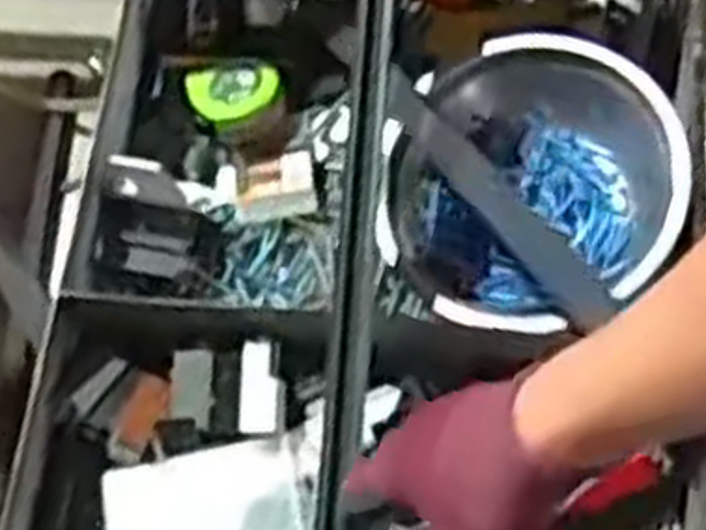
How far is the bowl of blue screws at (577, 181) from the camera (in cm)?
89.7
